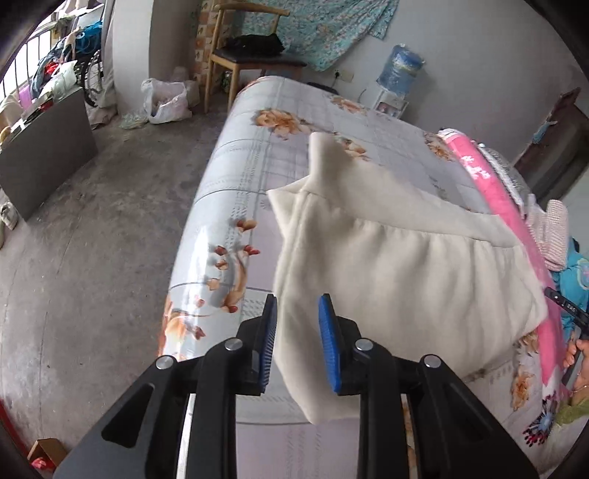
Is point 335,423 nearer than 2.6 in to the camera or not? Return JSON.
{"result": false}
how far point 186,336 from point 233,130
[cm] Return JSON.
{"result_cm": 26.3}
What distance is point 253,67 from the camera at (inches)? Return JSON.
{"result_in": 28.6}
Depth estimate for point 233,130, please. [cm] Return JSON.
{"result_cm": 27.5}
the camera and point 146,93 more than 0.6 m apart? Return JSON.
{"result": true}
